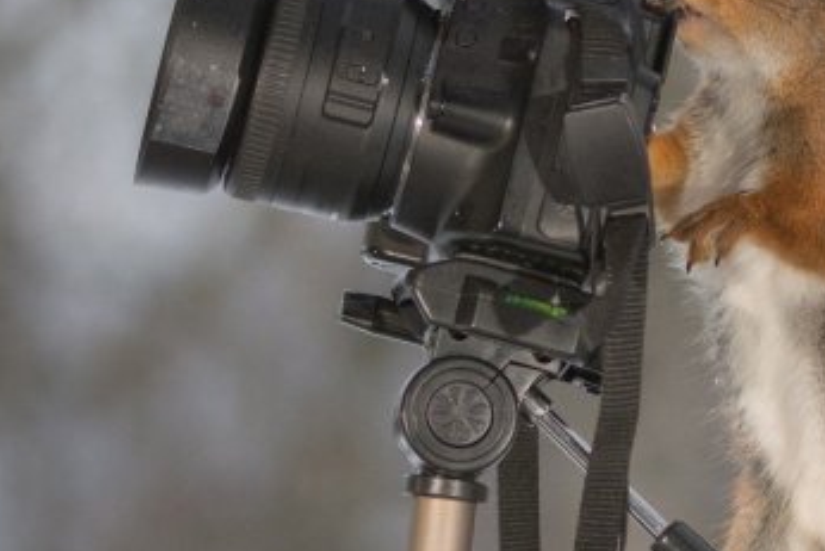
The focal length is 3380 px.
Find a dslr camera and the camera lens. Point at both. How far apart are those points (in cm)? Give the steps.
Dslr camera: at (430, 120), depth ≈ 93.5 cm
Camera lens: at (287, 82), depth ≈ 93.6 cm
Offset in the image plane ≈ 4.1 cm
Depth offset = 93.6 − 93.5 = 0.1 cm
Straight-line distance = √(offset in the image plane² + depth offset²) = √(4.1² + 0.1²) = 4.1 cm
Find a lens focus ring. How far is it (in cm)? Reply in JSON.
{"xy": [273, 89], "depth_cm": 93.6}
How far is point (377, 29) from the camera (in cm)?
94.0
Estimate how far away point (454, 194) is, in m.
0.94
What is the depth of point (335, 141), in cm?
93.8
